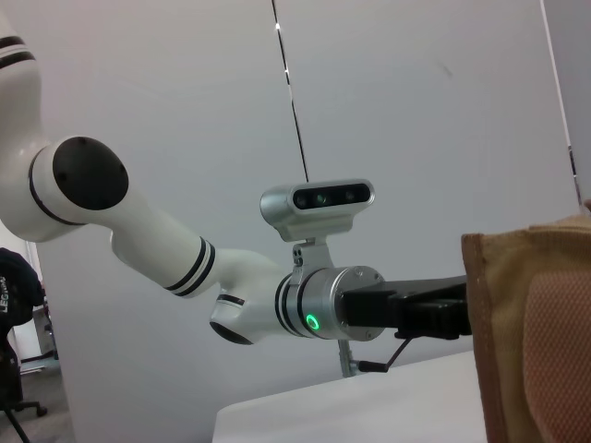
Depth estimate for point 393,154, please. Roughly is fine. 833 millimeters.
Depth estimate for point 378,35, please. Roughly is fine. 830 millimeters.
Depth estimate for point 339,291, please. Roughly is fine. 426 millimeters.
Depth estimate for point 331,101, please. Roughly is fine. 826 millimeters.
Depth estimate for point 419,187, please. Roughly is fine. 836 millimeters.
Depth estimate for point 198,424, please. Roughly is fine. 812 millimeters.
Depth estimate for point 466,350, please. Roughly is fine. 863 millimeters.
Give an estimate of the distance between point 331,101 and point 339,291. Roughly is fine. 462 millimeters.
